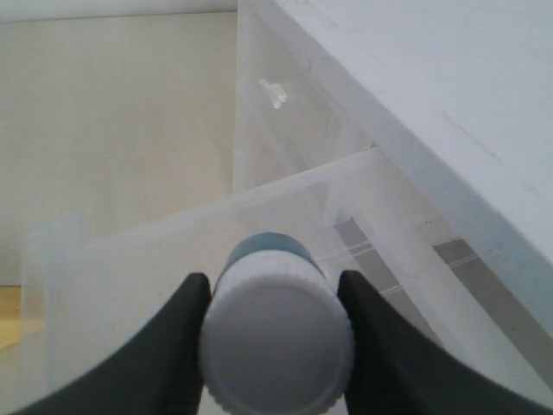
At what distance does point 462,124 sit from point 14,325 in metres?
0.33

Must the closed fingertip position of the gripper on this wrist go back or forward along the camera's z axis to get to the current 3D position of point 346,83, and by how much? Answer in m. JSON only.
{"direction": "forward", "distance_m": 0.068}

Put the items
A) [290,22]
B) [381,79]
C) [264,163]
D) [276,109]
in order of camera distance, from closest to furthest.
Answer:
1. [381,79]
2. [290,22]
3. [276,109]
4. [264,163]

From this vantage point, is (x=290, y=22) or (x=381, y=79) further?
(x=290, y=22)

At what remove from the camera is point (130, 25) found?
808 mm

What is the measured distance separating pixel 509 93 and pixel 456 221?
0.08 metres

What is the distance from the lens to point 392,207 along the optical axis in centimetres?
21.5

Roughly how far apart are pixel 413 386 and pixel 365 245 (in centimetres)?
16.7

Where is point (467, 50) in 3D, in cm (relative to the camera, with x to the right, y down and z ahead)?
(9.8, -7.1, 22.0)

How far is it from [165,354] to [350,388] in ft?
0.10

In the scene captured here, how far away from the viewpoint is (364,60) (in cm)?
19.7

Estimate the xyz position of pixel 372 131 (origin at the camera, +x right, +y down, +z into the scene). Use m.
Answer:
(0.040, -0.024, 0.174)

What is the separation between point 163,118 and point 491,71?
45.9cm

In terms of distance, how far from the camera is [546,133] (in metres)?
0.16

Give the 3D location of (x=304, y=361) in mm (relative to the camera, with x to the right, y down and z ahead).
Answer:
(5, 30, 74)

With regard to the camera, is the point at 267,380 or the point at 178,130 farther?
the point at 178,130

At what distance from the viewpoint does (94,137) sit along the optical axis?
53.4cm

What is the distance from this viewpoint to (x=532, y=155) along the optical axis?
0.489 feet

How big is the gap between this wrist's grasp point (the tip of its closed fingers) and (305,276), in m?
0.03

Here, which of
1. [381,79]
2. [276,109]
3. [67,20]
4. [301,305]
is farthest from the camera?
[67,20]

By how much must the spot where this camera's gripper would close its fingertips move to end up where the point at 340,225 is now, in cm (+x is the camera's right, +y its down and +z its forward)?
(3.8, -1.2, 12.4)

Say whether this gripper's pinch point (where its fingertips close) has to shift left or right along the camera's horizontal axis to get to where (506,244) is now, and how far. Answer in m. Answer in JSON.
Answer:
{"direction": "right", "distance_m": 0.066}

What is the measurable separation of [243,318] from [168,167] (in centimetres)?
43.8

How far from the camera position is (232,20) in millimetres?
882

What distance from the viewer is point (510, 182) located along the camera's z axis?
0.443 ft

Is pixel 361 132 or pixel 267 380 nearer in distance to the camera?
pixel 267 380

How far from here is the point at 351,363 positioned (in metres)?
0.08
